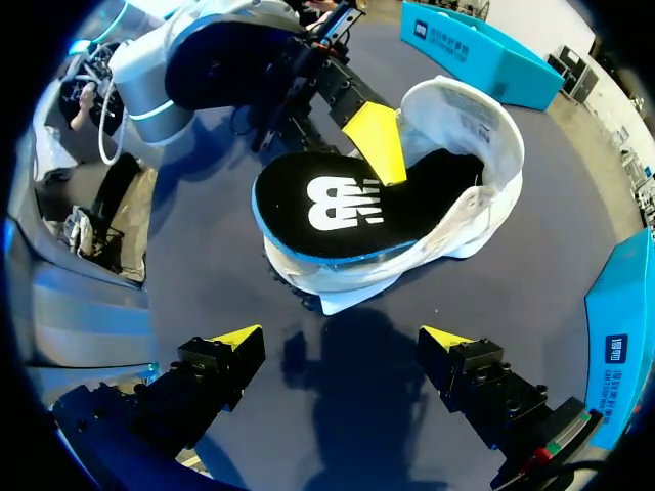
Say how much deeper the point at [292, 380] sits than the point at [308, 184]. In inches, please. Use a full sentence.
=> Depth-wise, the point at [292, 380] exceeds the point at [308, 184] by 3.9 inches.
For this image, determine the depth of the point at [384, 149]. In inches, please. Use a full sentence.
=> From the viewpoint of this photo, the point at [384, 149] is 3.5 inches away.
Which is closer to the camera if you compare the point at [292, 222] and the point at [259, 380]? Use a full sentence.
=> Between the point at [292, 222] and the point at [259, 380], the one more in the foreground is the point at [292, 222].
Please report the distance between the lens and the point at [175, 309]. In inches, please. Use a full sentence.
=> The point at [175, 309] appears at a camera distance of 8.2 inches.
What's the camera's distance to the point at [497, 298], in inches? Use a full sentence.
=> Looking through the camera, the point at [497, 298] is about 7.5 inches away.
